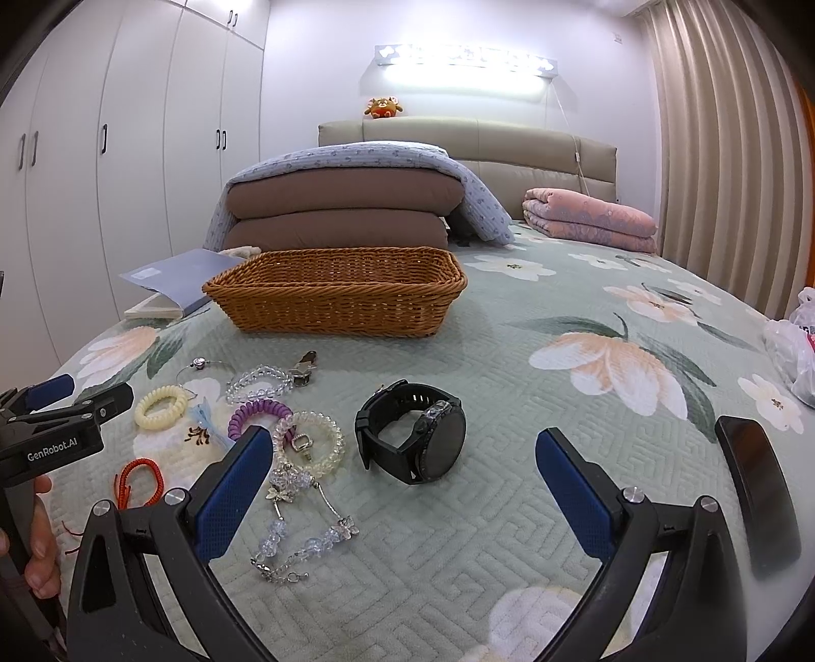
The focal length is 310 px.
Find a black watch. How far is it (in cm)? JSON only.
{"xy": [428, 453], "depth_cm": 15.1}
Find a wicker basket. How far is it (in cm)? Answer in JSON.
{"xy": [403, 293], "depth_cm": 27.7}
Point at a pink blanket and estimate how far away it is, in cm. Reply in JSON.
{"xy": [547, 203], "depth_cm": 118.6}
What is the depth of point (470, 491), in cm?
15.9
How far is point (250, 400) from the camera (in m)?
0.230
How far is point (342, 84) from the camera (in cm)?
154.7
